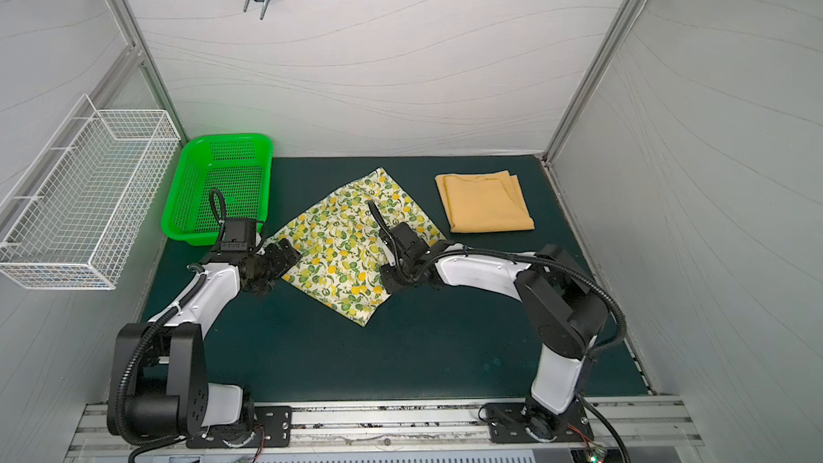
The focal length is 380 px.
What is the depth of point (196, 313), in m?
0.49
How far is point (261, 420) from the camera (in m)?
0.75
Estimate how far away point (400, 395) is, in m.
0.79
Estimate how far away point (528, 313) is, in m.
0.52
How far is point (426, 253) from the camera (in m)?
0.71
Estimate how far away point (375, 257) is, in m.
0.99
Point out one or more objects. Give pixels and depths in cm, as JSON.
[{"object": "white wire basket", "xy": [68, 221], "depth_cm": 69.0}]
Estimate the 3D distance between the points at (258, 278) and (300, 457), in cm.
34.7
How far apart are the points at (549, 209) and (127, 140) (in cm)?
113.0
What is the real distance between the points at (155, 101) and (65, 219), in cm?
48.1
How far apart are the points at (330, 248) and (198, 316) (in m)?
0.52
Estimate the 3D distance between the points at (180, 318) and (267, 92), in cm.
75.2
